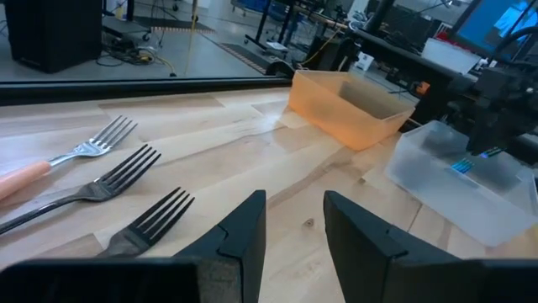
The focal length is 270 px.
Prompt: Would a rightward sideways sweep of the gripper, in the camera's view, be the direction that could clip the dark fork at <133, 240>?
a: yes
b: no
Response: b

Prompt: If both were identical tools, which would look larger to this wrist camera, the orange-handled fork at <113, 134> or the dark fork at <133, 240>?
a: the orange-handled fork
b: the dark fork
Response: b

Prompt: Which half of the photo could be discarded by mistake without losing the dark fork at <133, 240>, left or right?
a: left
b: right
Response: b

